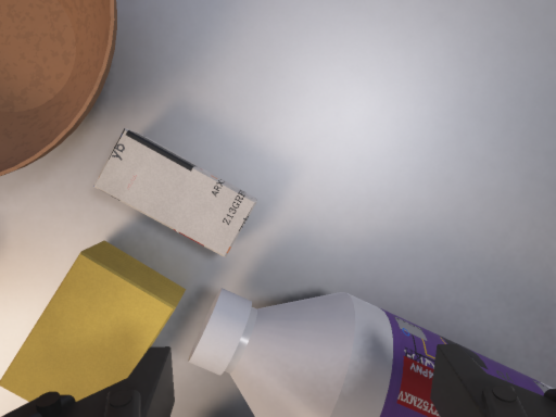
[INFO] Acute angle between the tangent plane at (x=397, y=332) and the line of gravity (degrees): 23 degrees
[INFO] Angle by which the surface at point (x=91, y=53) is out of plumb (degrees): 42 degrees
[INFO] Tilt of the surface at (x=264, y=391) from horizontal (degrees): 38 degrees
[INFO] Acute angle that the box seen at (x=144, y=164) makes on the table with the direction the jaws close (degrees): 29 degrees
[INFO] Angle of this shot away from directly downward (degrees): 6 degrees
